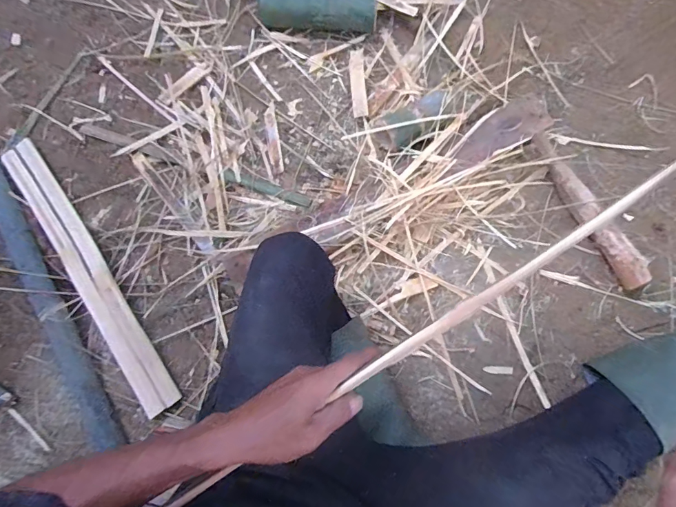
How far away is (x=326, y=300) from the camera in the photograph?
0.619 meters

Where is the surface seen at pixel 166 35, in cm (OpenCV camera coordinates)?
(-38.3, -49.0, 94.0)

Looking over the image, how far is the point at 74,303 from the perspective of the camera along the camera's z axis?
76.9cm

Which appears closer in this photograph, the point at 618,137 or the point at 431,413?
the point at 431,413

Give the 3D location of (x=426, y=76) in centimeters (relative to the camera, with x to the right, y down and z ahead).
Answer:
(20.0, -39.5, 90.5)

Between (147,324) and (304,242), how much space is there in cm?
37.7

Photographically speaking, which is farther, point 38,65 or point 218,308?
point 38,65

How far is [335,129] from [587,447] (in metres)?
0.712

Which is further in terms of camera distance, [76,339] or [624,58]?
[624,58]

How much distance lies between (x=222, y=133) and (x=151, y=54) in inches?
10.40

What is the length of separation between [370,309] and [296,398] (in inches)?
16.38

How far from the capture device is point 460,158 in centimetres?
79.9

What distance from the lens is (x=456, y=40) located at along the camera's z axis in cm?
93.9

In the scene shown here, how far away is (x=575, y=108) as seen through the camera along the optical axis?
34.49 inches

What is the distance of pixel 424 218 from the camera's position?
79.2cm

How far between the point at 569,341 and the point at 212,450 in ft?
2.204

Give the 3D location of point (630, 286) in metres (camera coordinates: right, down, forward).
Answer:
(0.548, 0.063, 0.739)

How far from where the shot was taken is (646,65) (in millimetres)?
909

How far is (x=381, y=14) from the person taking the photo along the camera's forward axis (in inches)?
36.41

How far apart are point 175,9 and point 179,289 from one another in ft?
2.144

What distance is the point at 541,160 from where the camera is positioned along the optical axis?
2.650ft

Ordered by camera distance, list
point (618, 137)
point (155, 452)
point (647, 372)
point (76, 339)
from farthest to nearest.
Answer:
1. point (618, 137)
2. point (76, 339)
3. point (647, 372)
4. point (155, 452)

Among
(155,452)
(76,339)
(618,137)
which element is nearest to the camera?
(155,452)
